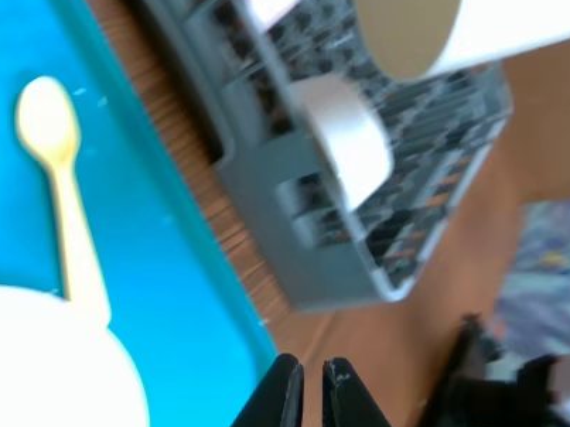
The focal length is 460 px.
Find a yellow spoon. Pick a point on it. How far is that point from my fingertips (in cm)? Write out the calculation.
Where the fingertips would meet: pixel (309, 375), depth ≈ 9.5 cm
Yellow spoon: pixel (47, 118), depth ≈ 28.0 cm
Forward = object depth − fingertip depth = 28.0 − 9.5 = 18.5 cm
Right of the fingertips ≈ -16.2 cm
Down from the fingertips ≈ -9.2 cm
Straight-line distance = √(forward² + right² + down²) = √(18.5² + (-16.2)² + (-9.2)²) = 26.3 cm
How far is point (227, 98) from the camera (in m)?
0.344
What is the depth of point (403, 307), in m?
0.570
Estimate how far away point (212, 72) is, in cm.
33.9
